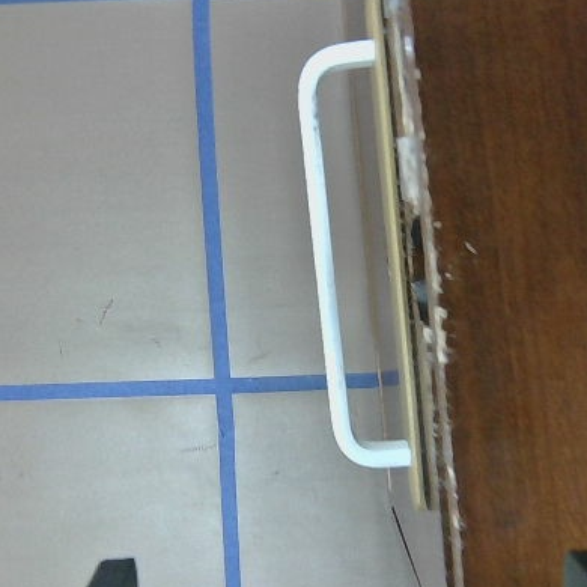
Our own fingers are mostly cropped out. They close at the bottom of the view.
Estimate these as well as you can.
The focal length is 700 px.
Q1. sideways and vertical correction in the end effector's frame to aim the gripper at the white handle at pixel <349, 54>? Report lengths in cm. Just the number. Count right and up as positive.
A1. 0.9, 14.6

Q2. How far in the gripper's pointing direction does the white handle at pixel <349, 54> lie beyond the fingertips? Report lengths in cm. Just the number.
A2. 12.5

